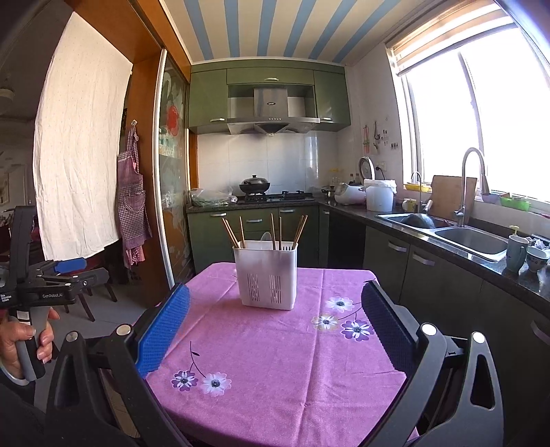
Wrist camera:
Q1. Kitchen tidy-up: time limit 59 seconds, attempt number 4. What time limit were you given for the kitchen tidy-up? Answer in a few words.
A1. 59 seconds

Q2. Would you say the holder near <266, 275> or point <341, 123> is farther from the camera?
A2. point <341, 123>

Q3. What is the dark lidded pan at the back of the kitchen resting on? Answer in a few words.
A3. On the stove

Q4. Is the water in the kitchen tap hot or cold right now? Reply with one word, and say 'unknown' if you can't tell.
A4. Unknown

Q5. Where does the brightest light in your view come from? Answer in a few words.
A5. The window on the right

